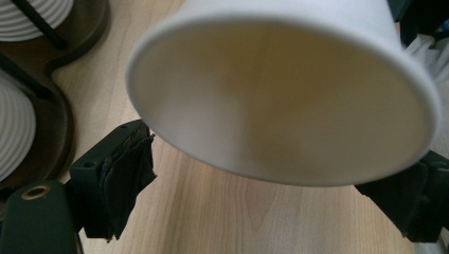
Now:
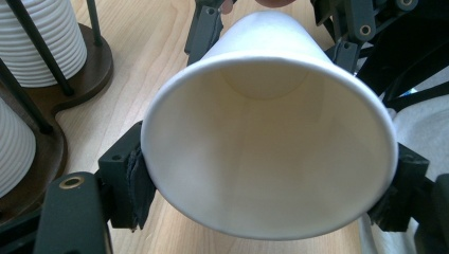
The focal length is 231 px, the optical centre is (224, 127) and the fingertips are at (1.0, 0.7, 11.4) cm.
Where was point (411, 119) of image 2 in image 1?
out of view
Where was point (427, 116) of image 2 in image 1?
out of view
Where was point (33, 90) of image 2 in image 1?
[15, 45]
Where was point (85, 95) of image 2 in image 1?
[81, 47]
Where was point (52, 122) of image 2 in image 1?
[48, 84]
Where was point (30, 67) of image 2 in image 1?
[2, 16]
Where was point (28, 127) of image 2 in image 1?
[20, 92]
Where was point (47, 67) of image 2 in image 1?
[23, 14]
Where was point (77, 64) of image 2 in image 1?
[63, 6]
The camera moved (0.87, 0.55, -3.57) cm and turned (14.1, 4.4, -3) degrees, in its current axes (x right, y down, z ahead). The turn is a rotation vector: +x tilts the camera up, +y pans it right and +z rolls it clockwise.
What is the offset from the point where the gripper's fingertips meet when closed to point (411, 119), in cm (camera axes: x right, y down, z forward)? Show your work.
Same point in image 1: out of view, so can't triangulate
Depth by eye ≈ 24.8 cm
Right of the camera ≈ 20.3 cm
Down from the camera ≈ -0.9 cm
Offset = (right, down, depth) - fingertips = (20.3, -0.9, 24.8) - (1.0, 0.7, 11.4) = (19.3, -1.6, 13.4) cm
Between the fingers? no
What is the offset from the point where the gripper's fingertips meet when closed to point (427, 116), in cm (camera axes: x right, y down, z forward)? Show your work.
Same point in image 1: out of view, so can't triangulate
Depth by eye ≈ 24.3 cm
Right of the camera ≈ 21.6 cm
Down from the camera ≈ -1.1 cm
Offset = (right, down, depth) - fingertips = (21.6, -1.1, 24.3) - (1.0, 0.7, 11.4) = (20.6, -1.8, 12.9) cm
Between the fingers? no
